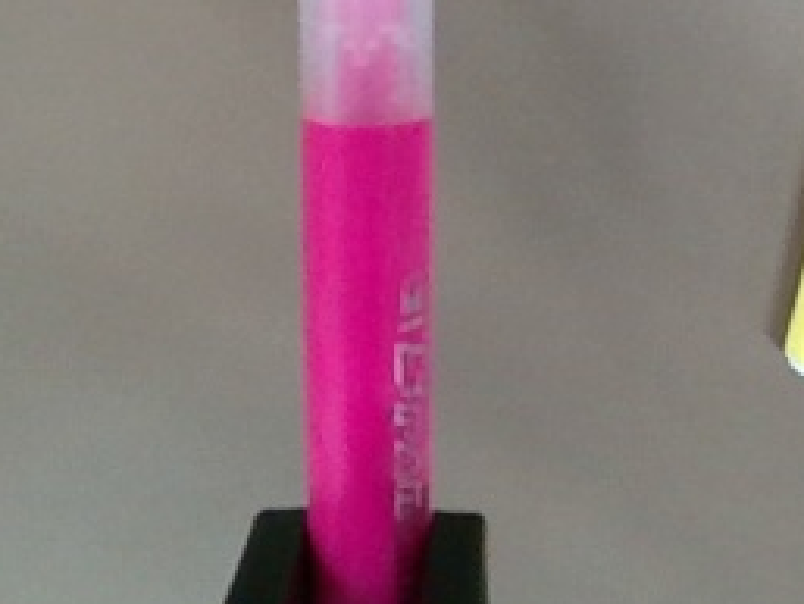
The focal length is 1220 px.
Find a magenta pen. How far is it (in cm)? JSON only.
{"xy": [367, 298], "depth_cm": 13.5}
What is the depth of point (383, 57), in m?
0.13
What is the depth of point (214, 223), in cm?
35.7
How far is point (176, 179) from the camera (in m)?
0.35
